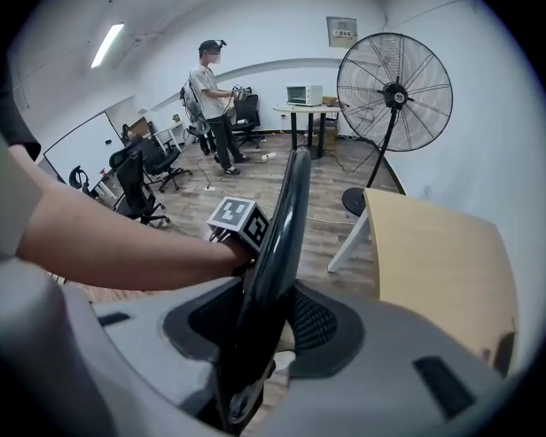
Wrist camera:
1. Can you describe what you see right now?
I see a wide-angle view of a room with a wooden floor, where a person in a cap stands near some office chairs and tables, with an arm and a cube with black-and-white markers in the foreground.
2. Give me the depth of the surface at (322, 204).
1.40 meters
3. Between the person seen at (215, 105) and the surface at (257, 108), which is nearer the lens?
the person seen at (215, 105)
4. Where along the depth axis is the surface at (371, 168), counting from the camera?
1.70 meters
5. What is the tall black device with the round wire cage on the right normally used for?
It is a fan, used to move air around and keep people cool.
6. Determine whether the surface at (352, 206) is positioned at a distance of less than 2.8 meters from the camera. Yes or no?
yes
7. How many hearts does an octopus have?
Three hearts.
